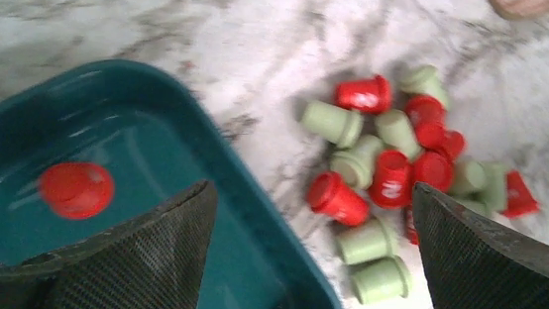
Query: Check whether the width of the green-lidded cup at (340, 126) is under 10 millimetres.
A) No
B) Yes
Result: A) No
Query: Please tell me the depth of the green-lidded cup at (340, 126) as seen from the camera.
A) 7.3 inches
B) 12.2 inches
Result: B) 12.2 inches
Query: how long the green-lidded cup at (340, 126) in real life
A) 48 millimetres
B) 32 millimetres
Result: A) 48 millimetres
